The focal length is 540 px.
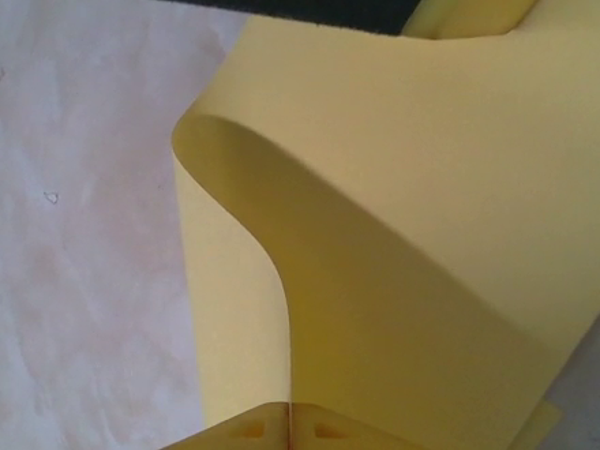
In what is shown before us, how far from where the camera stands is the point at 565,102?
0.095 metres

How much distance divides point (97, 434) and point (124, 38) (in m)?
0.115

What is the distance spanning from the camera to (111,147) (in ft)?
0.512

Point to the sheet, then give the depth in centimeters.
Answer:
[460, 209], 10.2 centimeters

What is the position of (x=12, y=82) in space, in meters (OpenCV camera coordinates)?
(-0.102, -0.051, 0.186)

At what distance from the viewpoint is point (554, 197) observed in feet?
0.311

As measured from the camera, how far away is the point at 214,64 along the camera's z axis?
13.8 cm

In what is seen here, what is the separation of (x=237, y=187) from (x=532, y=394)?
76 mm

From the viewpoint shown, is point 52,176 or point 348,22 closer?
point 348,22

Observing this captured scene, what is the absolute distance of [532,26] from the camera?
0.324 feet

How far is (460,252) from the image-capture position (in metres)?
0.101

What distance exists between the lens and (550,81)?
0.097 meters

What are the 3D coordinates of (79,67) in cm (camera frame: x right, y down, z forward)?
(-7.0, -5.0, 16.7)

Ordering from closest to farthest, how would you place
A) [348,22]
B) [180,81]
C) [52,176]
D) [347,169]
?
[348,22] < [347,169] < [180,81] < [52,176]

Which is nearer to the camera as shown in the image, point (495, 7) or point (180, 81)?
point (495, 7)

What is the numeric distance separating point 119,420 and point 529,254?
0.377 ft

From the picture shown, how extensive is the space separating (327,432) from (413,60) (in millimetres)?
74

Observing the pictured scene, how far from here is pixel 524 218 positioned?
0.097m
